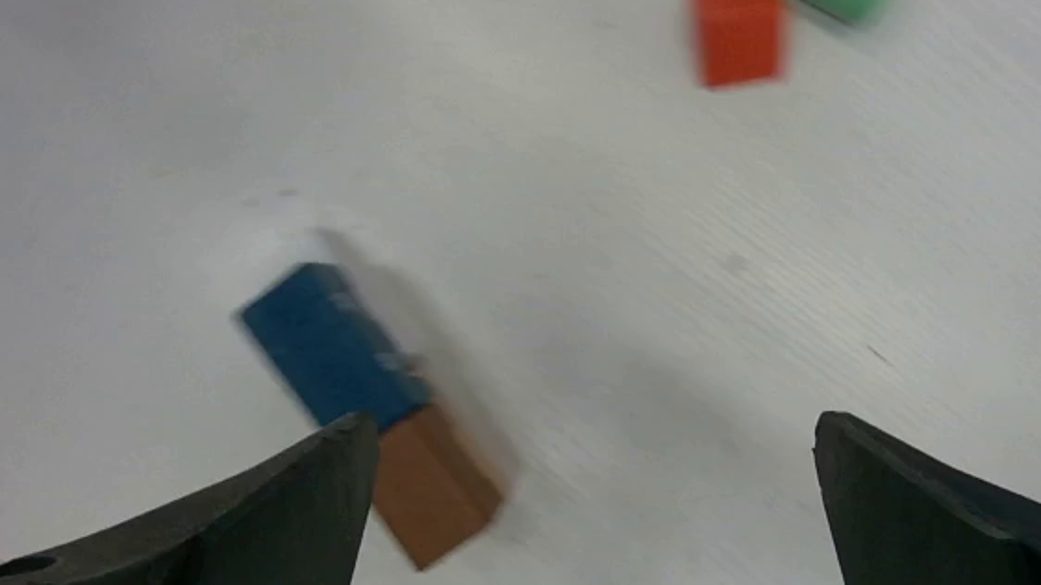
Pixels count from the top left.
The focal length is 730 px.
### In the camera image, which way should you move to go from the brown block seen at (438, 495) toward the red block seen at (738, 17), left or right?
Right

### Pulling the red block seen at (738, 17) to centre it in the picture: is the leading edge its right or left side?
Left

